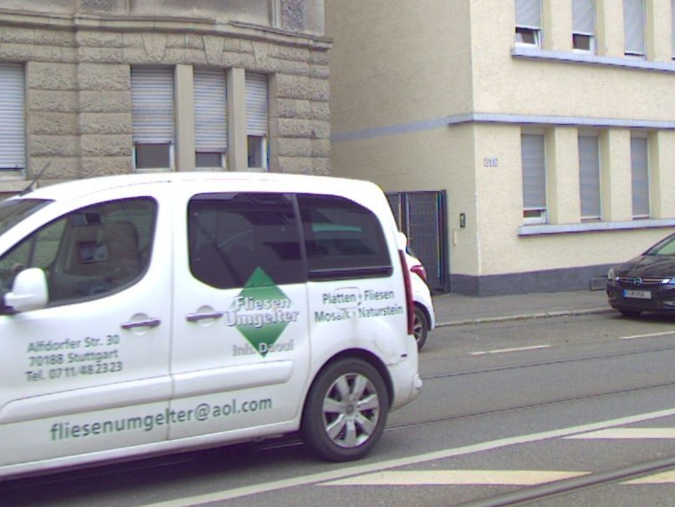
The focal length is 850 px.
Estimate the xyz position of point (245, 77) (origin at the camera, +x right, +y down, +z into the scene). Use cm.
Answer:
(-150, -274, 1350)

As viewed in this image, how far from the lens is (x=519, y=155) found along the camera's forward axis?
17321mm

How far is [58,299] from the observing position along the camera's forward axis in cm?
429

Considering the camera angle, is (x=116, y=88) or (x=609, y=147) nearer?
(x=116, y=88)

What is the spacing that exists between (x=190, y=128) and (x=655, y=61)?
1157cm

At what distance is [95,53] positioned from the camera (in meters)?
11.9

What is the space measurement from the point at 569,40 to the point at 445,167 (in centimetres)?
513

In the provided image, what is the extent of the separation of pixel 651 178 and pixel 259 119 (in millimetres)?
10057

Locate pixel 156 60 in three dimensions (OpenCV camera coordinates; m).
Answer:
(-2.77, -2.80, 12.49)

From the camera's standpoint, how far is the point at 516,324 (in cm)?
1271

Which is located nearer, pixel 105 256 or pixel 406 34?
pixel 105 256

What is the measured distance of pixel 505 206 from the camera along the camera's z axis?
659 inches

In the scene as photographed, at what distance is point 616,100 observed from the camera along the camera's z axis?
18.8 m

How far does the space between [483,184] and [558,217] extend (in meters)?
2.15

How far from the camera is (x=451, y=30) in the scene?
16235mm

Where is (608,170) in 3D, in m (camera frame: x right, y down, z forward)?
(5.66, -1.70, 18.59)

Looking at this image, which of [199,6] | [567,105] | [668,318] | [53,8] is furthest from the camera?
[567,105]

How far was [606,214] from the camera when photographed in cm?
1862

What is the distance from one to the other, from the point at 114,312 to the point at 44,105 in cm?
816

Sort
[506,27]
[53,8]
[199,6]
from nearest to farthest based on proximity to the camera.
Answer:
[53,8]
[199,6]
[506,27]

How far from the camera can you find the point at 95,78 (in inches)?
470

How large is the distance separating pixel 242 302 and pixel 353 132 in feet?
46.7
